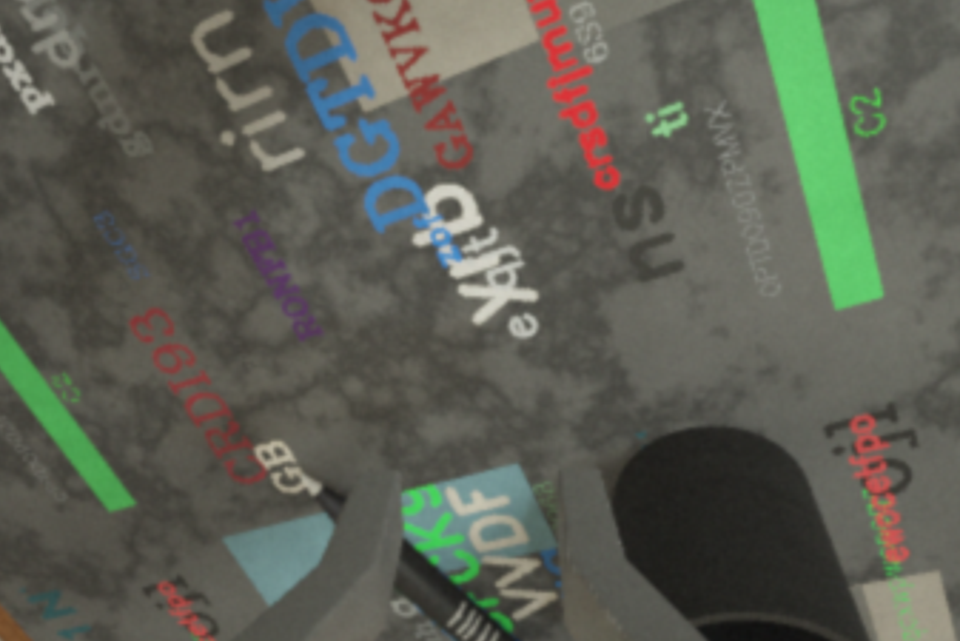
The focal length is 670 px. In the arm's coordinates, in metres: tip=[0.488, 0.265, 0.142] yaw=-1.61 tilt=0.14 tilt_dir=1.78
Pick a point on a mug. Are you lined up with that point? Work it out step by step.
Mug: pixel (762, 562)
Going straight down, the gripper lands at: (529, 304)
Gap right in the image ≈ 0.080 m
Gap up in the image ≈ -0.050 m
Image right, in the arm's axes = (cos(yaw), sin(yaw)) = (cos(-1.61), sin(-1.61)) = (-0.039, -0.999)
Image up, in the arm's axes = (-sin(yaw), cos(yaw)) = (0.999, -0.039)
Move = gap right × image right + gap up × image up = 0.080 × (-0.039, -0.999) + (-0.050) × (0.999, -0.039) = (-0.053, -0.078) m
New position = tip + move = (0.488, 0.265) + (-0.053, -0.078) = (0.435, 0.187) m
Length of the move = √((-0.053)² + (-0.078)²) = 0.094 m
Lined up (within 0.02 m)? 0.094 ≥ 0.02, so no
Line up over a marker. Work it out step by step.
Marker: pixel (448, 605)
Going straight down, the gripper lands at: (529, 304)
Gap right in the image ≈ -0.033 m
Gap up in the image ≈ -0.147 m
Image right, in the arm's axes = (cos(yaw), sin(yaw)) = (cos(-1.61), sin(-1.61)) = (-0.039, -0.999)
Image up, in the arm's axes = (-sin(yaw), cos(yaw)) = (0.999, -0.039)
Move = gap right × image right + gap up × image up = -0.033 × (-0.039, -0.999) + (-0.147) × (0.999, -0.039) = (-0.146, 0.039) m
New position = tip + move = (0.488, 0.265) + (-0.146, 0.039) = (0.342, 0.304) m
Length of the move = √((-0.146)² + 0.039²) = 0.151 m
Lined up before moving (within 0.02 m)? 0.151 ≥ 0.02, so no
